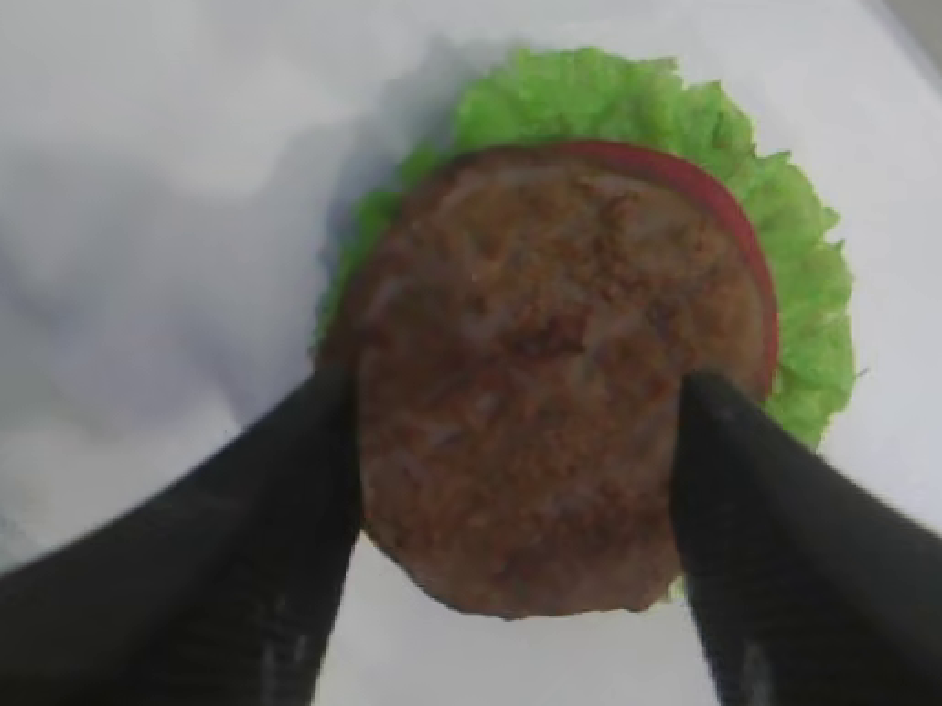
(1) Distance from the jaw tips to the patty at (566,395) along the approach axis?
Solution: Approx. 1.3 in.
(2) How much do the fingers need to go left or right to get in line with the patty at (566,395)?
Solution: Right 0.3 in.
